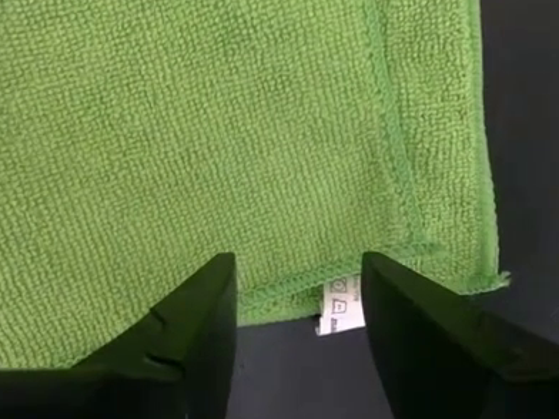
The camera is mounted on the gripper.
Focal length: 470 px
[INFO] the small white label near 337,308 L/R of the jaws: right
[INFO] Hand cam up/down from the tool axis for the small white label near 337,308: down
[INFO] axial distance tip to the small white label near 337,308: 2.9 centimeters
